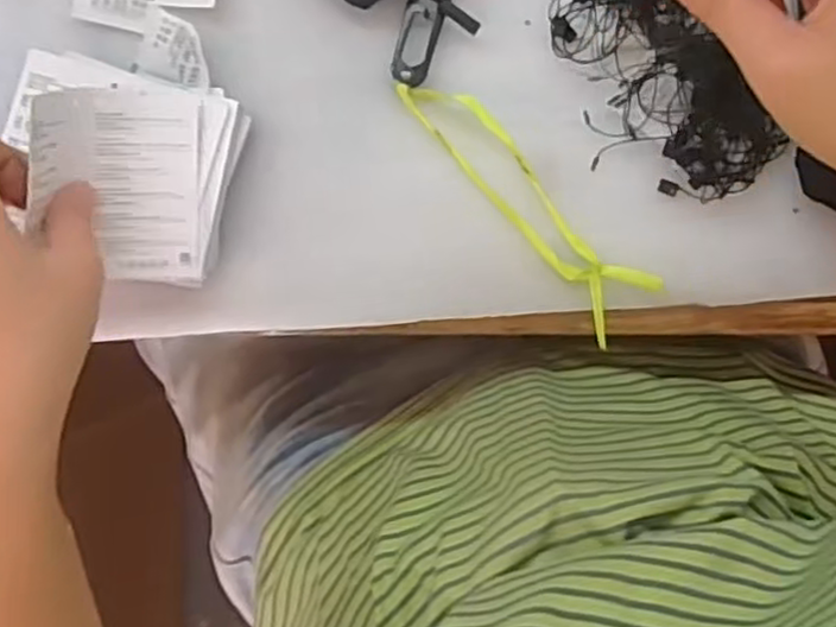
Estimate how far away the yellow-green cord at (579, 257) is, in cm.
42.6
